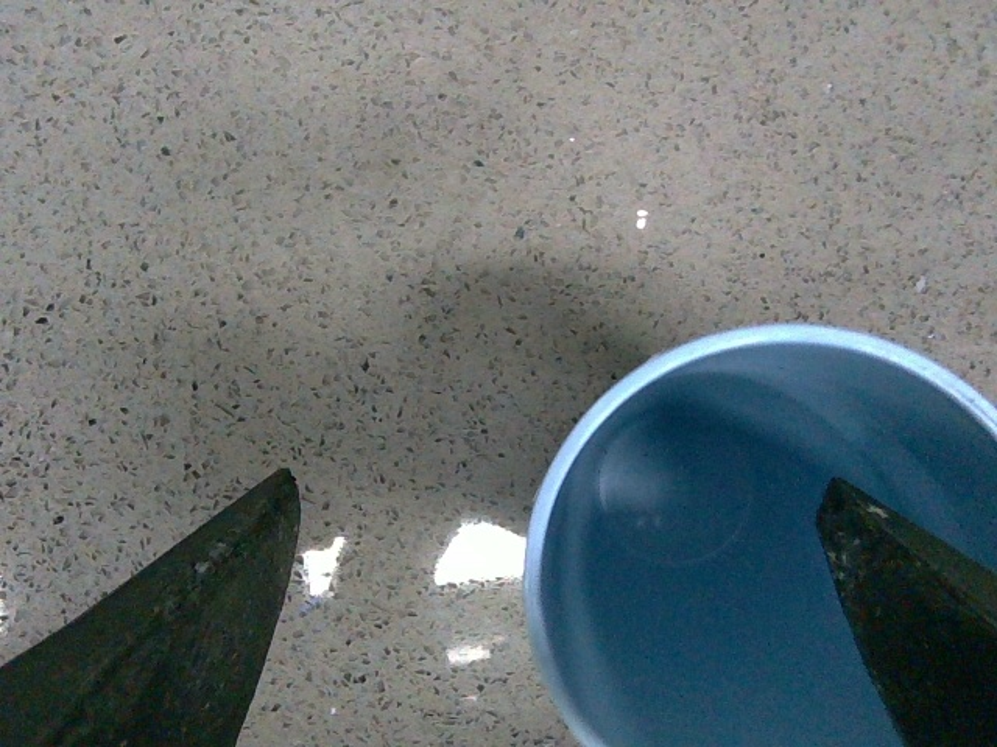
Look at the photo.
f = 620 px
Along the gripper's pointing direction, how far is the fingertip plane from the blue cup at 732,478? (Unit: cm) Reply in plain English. The remaining forward travel before the fingers are even with the blue cup at 732,478 is 6.5cm.
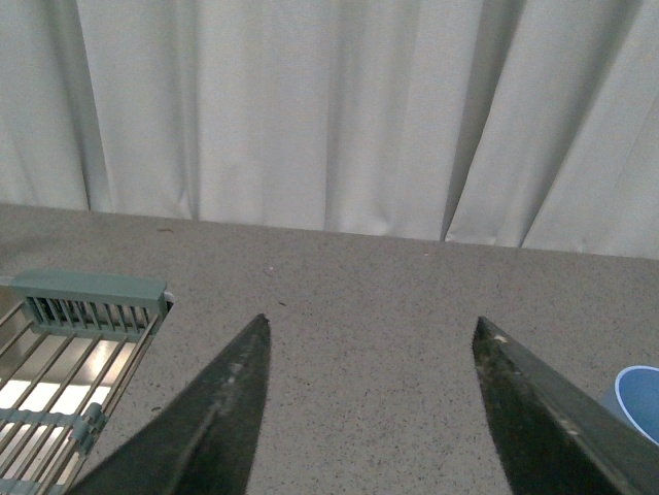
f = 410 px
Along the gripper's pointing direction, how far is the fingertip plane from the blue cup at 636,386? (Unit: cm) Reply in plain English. The remaining forward travel before the fingers are even with the blue cup at 636,386 is 13.9cm.
